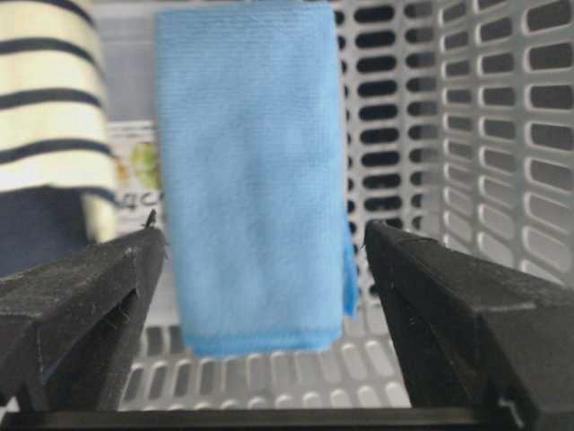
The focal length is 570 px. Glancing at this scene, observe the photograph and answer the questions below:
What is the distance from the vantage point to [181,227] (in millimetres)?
234

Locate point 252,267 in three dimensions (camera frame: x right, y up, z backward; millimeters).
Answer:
(-10, -23, -236)

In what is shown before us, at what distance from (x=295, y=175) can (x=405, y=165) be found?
103mm

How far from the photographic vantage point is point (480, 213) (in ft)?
0.899

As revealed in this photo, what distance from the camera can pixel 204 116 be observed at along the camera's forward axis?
8.92 inches

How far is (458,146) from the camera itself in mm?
290

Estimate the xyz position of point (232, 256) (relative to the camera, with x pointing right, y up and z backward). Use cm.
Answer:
(-1.8, -1.8, -23.6)

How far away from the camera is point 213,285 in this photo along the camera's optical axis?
0.779 ft

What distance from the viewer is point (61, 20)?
213 millimetres

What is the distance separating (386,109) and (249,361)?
0.505ft

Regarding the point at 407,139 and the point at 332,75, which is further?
the point at 407,139

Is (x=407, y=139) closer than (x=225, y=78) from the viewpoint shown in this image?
No

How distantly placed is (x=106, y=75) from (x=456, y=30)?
0.165 m

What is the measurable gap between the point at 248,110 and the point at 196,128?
22mm

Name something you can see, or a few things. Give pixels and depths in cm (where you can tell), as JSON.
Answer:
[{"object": "cloth", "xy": [250, 171], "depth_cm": 22.9}, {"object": "striped garment", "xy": [46, 99]}, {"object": "printed label", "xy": [139, 171], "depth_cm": 24.8}]

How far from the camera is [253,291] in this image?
23.7cm

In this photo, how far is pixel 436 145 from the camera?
303 mm
